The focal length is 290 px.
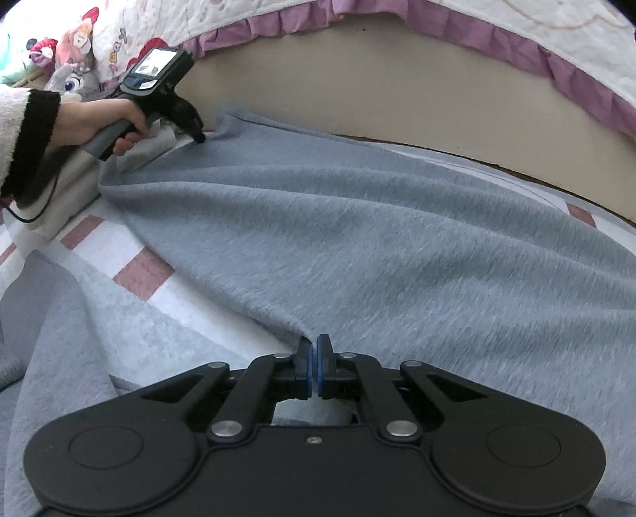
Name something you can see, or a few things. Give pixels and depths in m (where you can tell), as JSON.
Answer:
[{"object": "large grey garment", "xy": [377, 238]}, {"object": "checked cloth", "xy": [131, 254], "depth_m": 0.266}, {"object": "purple-frilled quilt", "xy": [576, 67]}]

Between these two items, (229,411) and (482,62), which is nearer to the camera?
(229,411)

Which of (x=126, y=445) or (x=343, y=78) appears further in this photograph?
(x=343, y=78)

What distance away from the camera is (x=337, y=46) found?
1.069ft

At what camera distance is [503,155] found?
319 millimetres

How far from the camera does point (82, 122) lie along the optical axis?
0.833 ft

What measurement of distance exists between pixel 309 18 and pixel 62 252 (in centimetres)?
45.9

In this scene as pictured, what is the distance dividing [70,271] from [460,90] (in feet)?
1.691

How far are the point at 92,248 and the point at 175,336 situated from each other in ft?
0.667

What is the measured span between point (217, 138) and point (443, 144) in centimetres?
35.5

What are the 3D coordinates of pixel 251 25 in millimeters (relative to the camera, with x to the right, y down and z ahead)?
(-93, -381, 336)

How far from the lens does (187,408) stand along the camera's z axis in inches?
2.39

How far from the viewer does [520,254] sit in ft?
0.540

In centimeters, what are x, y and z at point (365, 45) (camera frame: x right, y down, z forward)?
(7.3, -30.1, 30.8)

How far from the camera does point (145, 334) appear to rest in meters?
0.193

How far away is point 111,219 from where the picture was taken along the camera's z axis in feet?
1.067

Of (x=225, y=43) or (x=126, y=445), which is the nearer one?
(x=126, y=445)

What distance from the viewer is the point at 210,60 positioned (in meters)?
0.422
